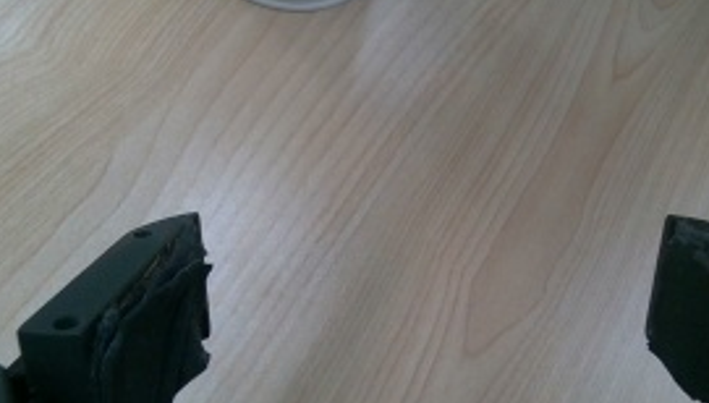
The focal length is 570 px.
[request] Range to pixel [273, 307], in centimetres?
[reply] 17 centimetres
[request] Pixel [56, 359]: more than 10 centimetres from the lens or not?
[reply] no
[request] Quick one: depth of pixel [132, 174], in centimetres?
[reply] 18 centimetres
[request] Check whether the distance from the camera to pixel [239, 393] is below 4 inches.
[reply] no
